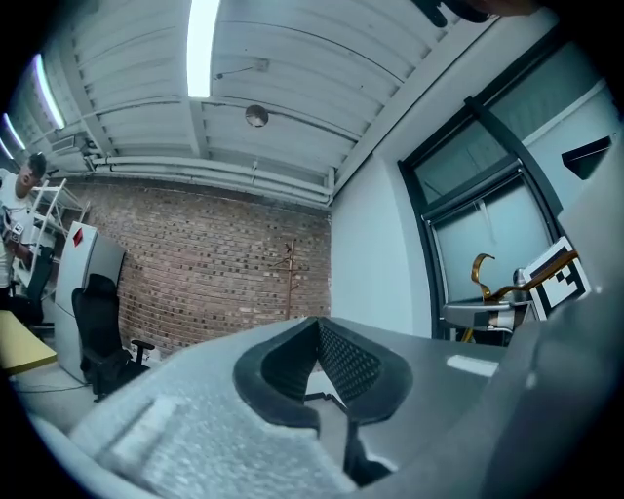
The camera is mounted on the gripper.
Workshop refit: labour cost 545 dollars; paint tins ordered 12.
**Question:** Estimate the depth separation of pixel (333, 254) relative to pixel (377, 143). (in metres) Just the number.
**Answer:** 0.63

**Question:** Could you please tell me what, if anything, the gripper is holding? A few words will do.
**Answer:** It doesn't appear to be holding anything.

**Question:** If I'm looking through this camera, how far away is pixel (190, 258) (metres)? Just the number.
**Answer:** 1.31

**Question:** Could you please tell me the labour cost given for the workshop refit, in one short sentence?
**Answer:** The labour cost is 545 dollars.

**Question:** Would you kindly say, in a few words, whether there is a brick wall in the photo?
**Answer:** Yes, there is.

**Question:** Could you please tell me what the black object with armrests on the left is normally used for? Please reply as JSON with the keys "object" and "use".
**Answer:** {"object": "office chair", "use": "sitting at a desk"}

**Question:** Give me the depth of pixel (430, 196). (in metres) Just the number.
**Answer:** 1.17

